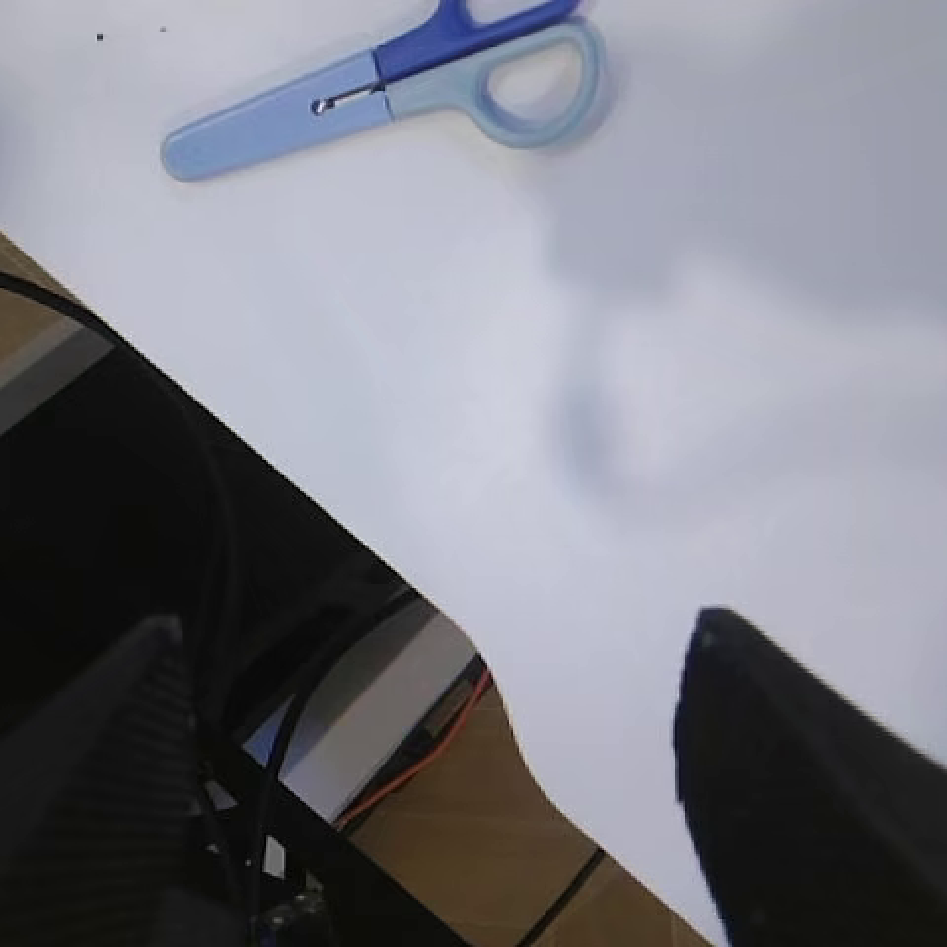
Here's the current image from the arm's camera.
how much sideways and how much vertical for the gripper to target the blue scissors at (397, 89)
(A) left: 0.00 m / down: 0.05 m (B) left: 0.00 m / up: 0.05 m
B
After a 0.3 m push forward along its pointing axis, is the end effector still shy of the blue scissors at (397, 89)?
(A) Yes (B) No
B
